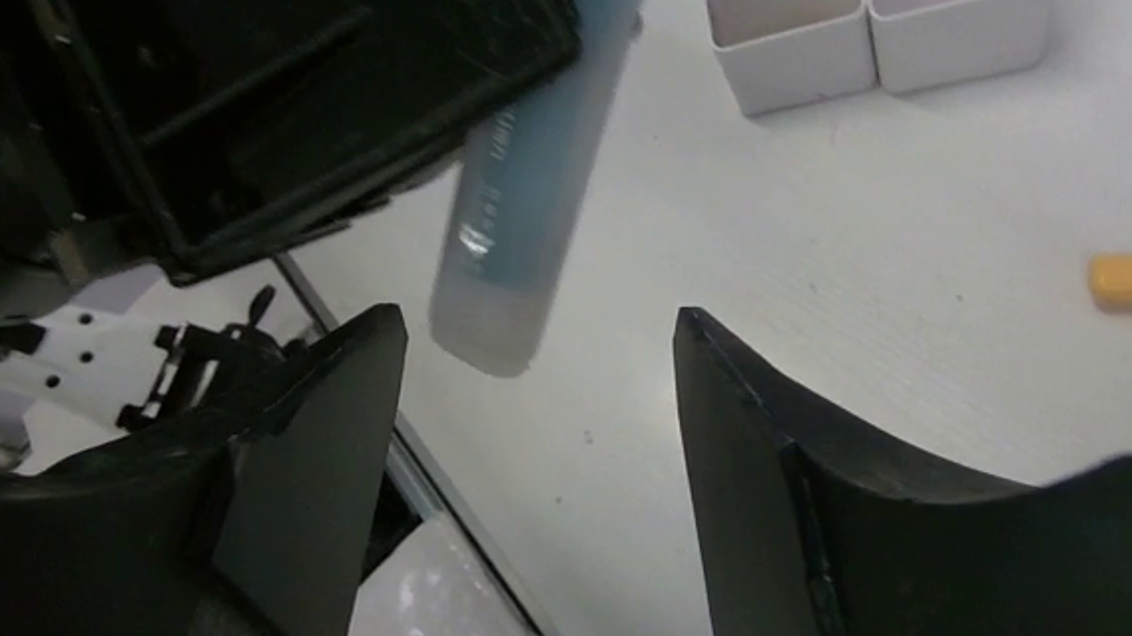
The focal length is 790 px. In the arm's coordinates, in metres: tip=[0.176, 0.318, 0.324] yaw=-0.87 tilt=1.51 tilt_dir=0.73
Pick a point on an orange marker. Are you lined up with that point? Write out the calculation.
Orange marker: pixel (1127, 282)
Going straight down, the gripper lands at: (534, 326)
Gap right in the picture ≈ 0.163 m
Gap up in the picture ≈ 0.125 m
Picture right, in the arm's axes = (cos(yaw), sin(yaw)) = (cos(-0.87), sin(-0.87)) = (0.645, -0.764)
Picture up, in the arm's axes = (-sin(yaw), cos(yaw)) = (0.764, 0.645)
Move = gap right · picture right + gap up · picture up = 0.163 · (0.645, -0.764) + 0.125 · (0.764, 0.645) = (0.201, -0.044) m
Target = tip + move = (0.176, 0.318) + (0.201, -0.044) = (0.377, 0.274) m
Length of the move = √(0.201² + (-0.044)²) = 0.206 m
Lined up (within 0.02 m)? 0.206 ≥ 0.02, so no
